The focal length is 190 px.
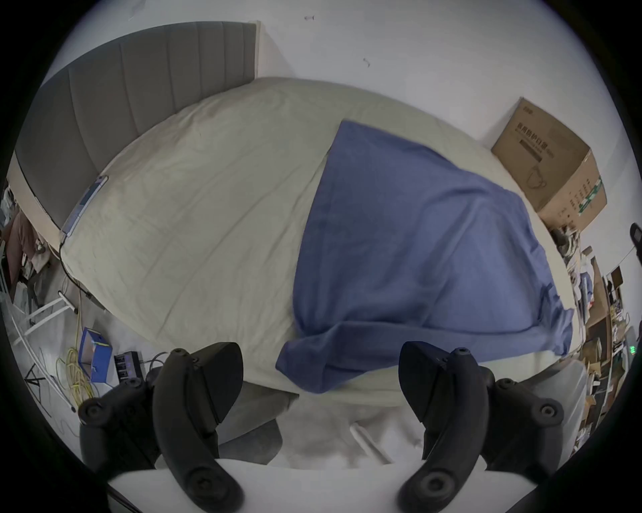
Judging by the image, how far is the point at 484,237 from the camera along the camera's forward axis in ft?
0.781

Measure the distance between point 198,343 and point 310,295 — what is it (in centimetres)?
10.5

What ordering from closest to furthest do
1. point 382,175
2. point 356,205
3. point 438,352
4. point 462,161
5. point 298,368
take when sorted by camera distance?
point 438,352
point 298,368
point 356,205
point 382,175
point 462,161

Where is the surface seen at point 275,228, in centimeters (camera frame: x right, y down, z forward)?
(-4.7, -2.9, 18.8)

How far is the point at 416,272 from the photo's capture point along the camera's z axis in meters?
0.187

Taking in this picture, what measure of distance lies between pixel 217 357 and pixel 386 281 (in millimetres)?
154

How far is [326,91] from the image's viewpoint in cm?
55.2

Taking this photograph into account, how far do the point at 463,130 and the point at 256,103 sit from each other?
1147 mm

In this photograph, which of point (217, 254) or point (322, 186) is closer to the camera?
point (217, 254)

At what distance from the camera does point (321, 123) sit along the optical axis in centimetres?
34.2

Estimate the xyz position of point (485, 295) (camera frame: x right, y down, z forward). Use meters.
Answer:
(0.222, 0.051, 0.190)

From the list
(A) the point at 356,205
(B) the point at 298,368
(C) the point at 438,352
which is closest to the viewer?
(C) the point at 438,352

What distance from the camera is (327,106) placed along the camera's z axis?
425 mm

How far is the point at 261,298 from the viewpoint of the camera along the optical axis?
0.151 meters

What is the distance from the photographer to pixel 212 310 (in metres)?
0.139

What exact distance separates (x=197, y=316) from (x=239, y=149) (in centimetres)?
26.0

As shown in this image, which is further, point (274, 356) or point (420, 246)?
point (420, 246)

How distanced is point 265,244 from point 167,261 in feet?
0.348

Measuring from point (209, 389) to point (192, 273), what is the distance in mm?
127

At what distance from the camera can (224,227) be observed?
7.06 inches

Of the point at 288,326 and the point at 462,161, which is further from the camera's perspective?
the point at 462,161

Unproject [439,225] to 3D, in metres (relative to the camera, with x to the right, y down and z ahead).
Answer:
(0.165, -0.044, 0.230)

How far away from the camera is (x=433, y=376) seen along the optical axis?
0.061 metres
